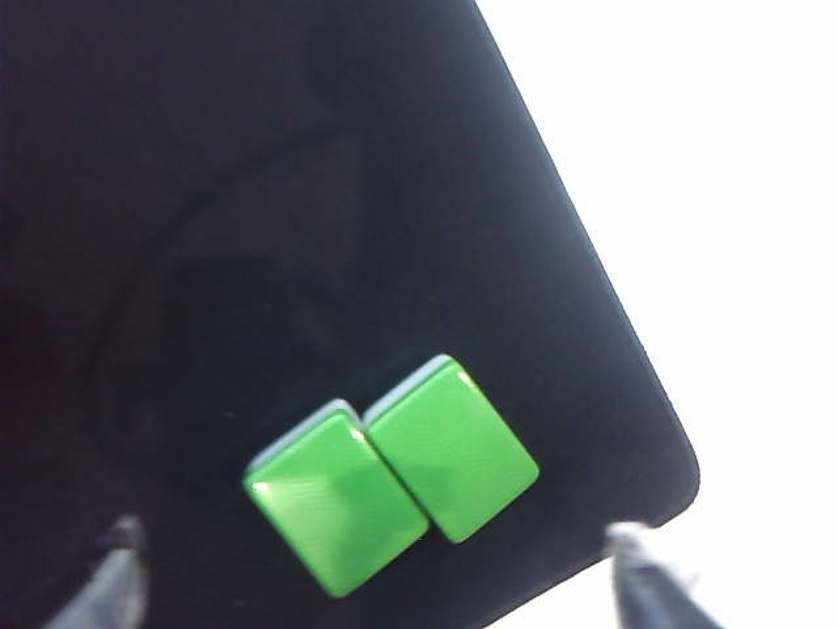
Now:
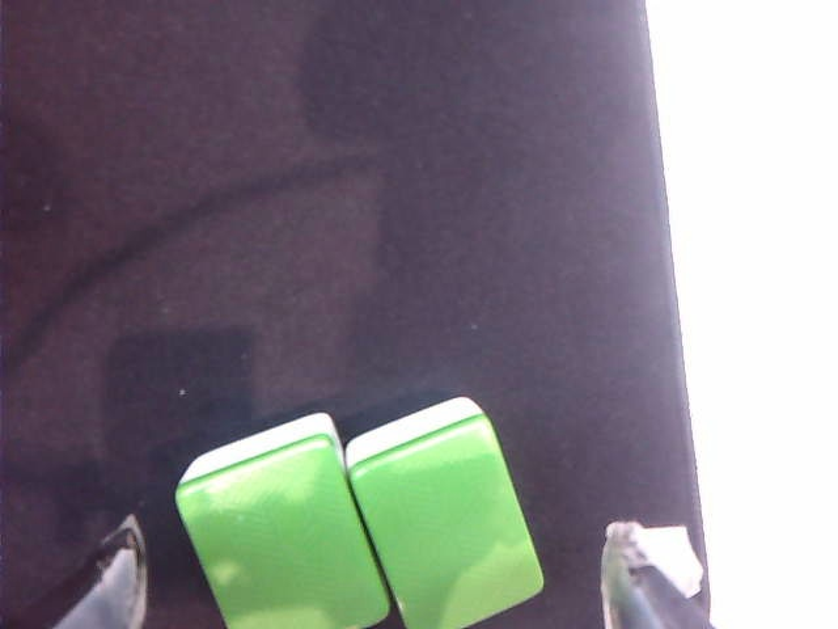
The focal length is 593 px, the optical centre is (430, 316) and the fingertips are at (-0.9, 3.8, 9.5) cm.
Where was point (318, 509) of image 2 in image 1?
[351, 463]
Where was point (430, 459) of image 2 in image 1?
[423, 403]
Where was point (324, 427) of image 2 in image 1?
[341, 405]
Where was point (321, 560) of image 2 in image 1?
[364, 500]
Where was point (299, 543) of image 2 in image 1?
[344, 492]
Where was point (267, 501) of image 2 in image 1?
[314, 468]
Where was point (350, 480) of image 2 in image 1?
[369, 435]
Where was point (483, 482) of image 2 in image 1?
[469, 409]
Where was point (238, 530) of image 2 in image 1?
[297, 494]
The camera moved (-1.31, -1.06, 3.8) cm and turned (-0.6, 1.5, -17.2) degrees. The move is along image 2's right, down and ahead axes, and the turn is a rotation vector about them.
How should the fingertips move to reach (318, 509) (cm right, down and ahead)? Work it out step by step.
Same point in image 1: (351, 463)
Lens distortion: small
Corrected for the turn = (351, 463) rotated by (0.6, -1.5, 17.2) degrees = (296, 425)
Parallax in y = 425 - 509 = -84 px
Pixels from centre = 425 - 316 = 109 px
Depth = (focal length · move down - pixels from centre · move ahead) / parallax = (593 · (-1.06) - 109 · 3.8) / (-84) = (-628.58 - 414.2) / (-84) = -1042.78 / (-84) = 12.4 cm
Right of the camera = (x - centre x) · depth / focal length = (318 - 430) · 12.4 / 593 = -2.3 cm
Down from the camera = (y - centre y) · depth / focal length = (509 - 316) · 12.4 / 593 = 4.0 cm
From the fingertips = (right, down, depth) - fingertips = (-2.3, 4.0, 12.4) - (-0.9, 3.8, 9.5) = (-1.4, 0.2, 2.9) cm
Between the fingers? no
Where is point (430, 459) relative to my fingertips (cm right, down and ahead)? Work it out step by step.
Same point in image 1: (423, 403)
Lens distortion: small
Corrected for the turn = (423, 403) rotated by (0.6, -1.5, 17.2) degrees = (383, 389)
Parallax in y = 389 - 459 = -70 px
Pixels from centre = 389 - 316 = 73 px
Depth = (focal length · move down - pixels from centre · move ahead) / parallax = (593 · (-1.06) - 73 · 3.8) / (-70) = (-628.58 - 277.4) / (-70) = -905.98 / (-70) = 12.9 cm
Right of the camera = (x - centre x) · depth / focal length = (430 - 430) · 12.9 / 593 = 0.0 cm
Down from the camera = (y - centre y) · depth / focal length = (459 - 316) · 12.9 / 593 = 3.1 cm
From the fingertips = (right, down, depth) - fingertips = (0.0, 3.1, 12.9) - (-0.9, 3.8, 9.5) = (0.9, -0.7, 3.4) cm
Between the fingers? no
